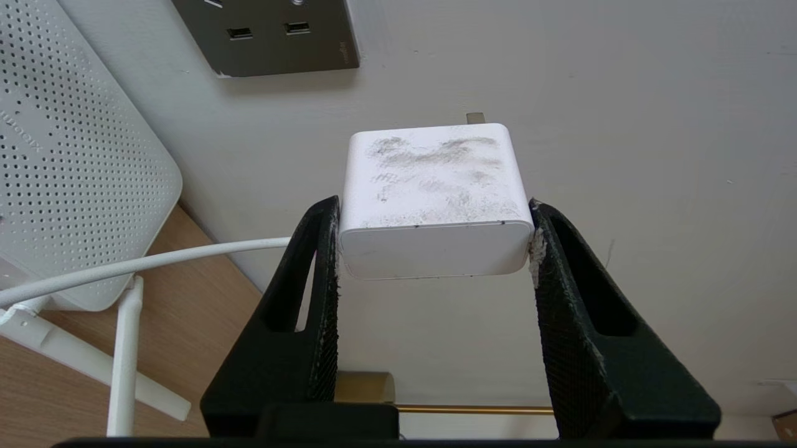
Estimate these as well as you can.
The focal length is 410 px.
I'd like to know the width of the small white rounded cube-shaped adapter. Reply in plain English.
Around 0.055 m across.
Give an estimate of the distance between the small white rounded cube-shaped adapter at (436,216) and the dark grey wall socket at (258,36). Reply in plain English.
Just about 0.140 m.
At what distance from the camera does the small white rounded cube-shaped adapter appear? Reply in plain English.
Around 0.118 m.
